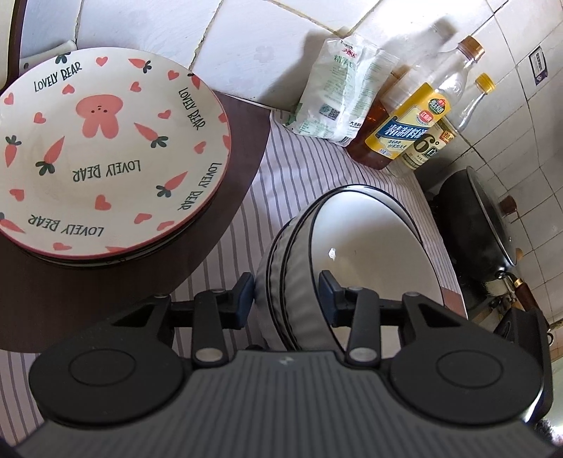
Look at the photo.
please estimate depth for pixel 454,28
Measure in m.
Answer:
Roughly 0.232m from the viewpoint.
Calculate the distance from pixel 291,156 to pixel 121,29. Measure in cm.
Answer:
Roughly 24.6cm.
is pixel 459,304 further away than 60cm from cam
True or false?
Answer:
false
